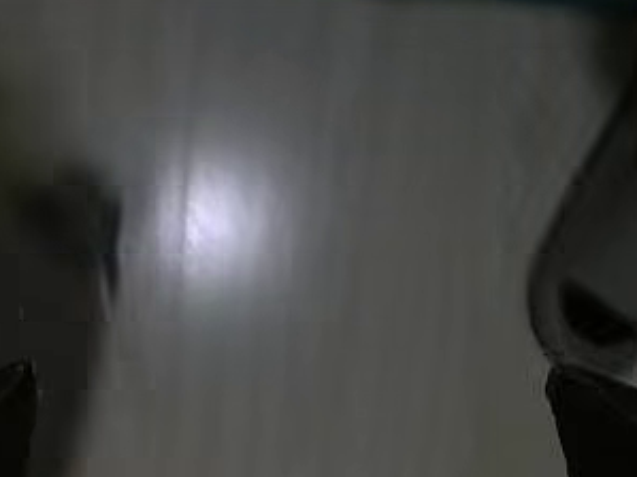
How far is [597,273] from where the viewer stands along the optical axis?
2.102 ft

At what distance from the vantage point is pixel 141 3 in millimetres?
577

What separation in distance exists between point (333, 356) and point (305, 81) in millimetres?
199

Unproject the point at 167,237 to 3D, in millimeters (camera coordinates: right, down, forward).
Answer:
(-107, -1, 601)

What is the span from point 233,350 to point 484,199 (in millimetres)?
211

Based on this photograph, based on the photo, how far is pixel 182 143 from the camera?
595mm

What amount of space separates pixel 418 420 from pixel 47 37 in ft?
1.26

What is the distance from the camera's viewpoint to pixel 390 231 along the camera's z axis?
0.63 meters

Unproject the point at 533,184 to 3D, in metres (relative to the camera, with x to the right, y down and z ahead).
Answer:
(0.153, -0.039, 0.641)

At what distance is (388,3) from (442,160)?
0.379ft

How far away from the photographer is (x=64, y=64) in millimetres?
574

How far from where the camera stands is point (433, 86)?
61.9cm

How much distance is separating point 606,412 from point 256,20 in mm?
524

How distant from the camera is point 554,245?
0.65 metres

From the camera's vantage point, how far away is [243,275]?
0.61 m

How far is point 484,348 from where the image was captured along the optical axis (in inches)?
25.67

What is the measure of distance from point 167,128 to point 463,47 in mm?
214

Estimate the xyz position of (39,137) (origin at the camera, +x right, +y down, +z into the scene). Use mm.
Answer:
(-191, -70, 576)
